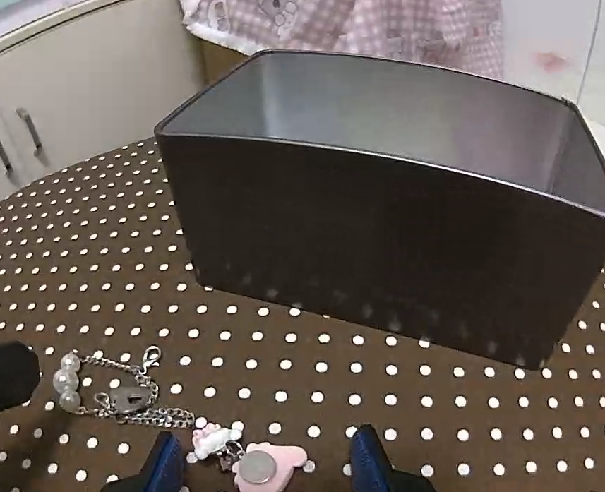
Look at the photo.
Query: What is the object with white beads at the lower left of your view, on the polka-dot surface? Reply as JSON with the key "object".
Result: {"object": "silver chain bracelet with pearl-like beads"}
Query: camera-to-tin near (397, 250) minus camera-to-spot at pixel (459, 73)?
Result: -4.3 cm.
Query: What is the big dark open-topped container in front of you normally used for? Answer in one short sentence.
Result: It is normally used for holding or storing things.
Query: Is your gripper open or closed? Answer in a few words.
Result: It is open.
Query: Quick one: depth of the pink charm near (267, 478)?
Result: 10.6 cm.
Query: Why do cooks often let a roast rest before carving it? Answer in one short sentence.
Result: Resting helps the meat hold on to its juices when it is cut.
